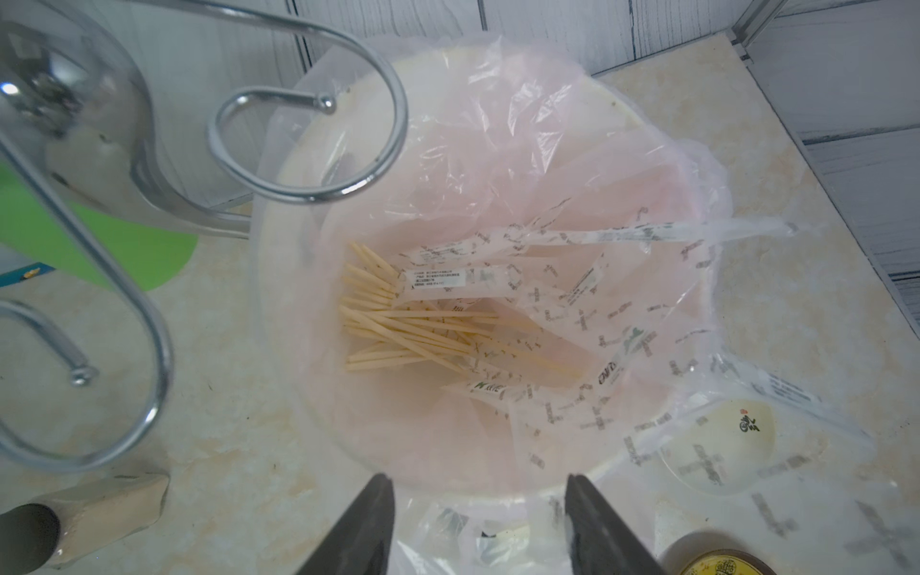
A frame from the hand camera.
<question>Am I, at my fingertips, closer than 20 cm to the packaging at pixel (621, 416)?
1: Yes 2: No</question>
<answer>1</answer>
